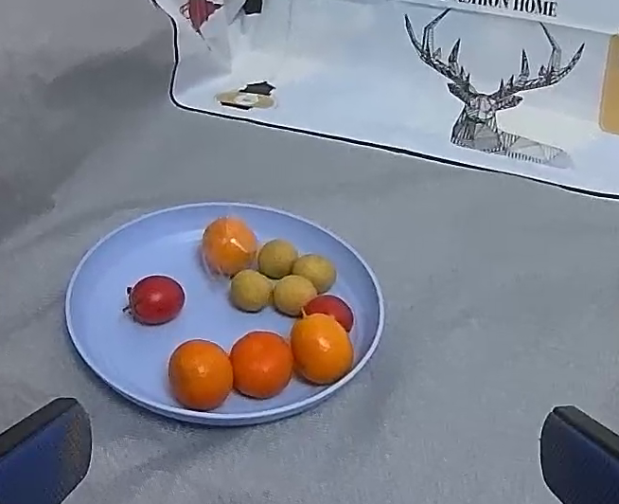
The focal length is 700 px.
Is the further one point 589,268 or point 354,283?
point 589,268

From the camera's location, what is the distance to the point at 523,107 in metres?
0.699

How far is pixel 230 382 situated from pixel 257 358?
0.021 m

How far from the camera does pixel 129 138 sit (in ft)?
1.957

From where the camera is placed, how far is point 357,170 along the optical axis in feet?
1.981

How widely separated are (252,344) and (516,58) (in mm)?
469

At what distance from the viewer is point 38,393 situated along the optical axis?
0.368 metres

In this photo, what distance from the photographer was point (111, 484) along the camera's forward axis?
1.096ft

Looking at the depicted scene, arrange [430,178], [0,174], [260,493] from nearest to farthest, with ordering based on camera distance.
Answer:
[260,493], [0,174], [430,178]

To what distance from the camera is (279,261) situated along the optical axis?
0.471m

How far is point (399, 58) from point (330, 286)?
14.41 inches

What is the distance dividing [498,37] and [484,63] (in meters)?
0.032

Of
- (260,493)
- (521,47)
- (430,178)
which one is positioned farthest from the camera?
(521,47)

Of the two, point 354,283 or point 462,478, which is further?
point 354,283

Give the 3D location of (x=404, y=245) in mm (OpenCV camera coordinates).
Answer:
(71, -5, 525)

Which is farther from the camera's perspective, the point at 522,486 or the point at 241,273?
the point at 241,273

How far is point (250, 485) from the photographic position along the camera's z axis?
34.5cm

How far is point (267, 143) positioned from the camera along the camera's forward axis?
2.070 feet

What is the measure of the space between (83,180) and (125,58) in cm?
11.0

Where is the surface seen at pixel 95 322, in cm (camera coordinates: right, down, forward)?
(-13.2, 4.3, 42.0)

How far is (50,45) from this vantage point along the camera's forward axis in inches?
19.28

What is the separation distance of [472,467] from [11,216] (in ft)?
1.147

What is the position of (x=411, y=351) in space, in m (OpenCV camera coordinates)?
(0.063, 0.062, 0.436)
